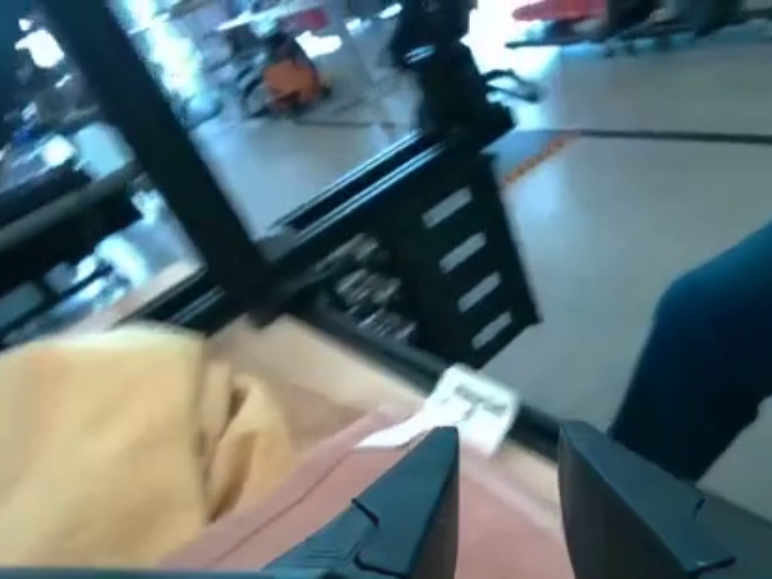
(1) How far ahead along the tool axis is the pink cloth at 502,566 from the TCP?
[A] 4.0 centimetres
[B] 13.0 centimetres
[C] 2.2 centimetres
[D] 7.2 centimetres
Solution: D
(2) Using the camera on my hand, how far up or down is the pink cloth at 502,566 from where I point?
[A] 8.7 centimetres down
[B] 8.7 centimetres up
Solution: A
